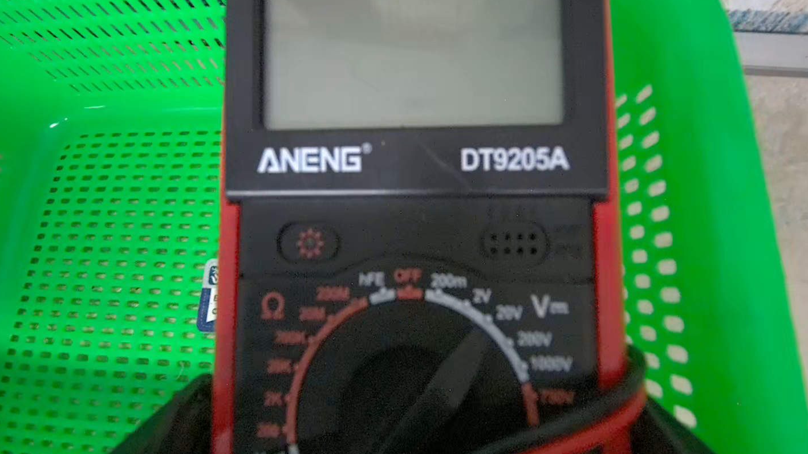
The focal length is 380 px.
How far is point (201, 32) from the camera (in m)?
0.189
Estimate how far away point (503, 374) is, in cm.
7.5
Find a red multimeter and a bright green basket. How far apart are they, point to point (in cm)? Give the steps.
Red multimeter: pixel (423, 350), depth ~ 7.7 cm
Bright green basket: pixel (47, 36), depth ~ 19.7 cm
Difference in the image plane ~ 21.4 cm
Depth difference = 19.7 - 7.7 = 12.0 cm
Total distance = sqrt(difference in the image plane**2 + depth difference**2) = sqrt(21.4**2 + 12.0**2) = 24.5 cm
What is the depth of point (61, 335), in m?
0.211
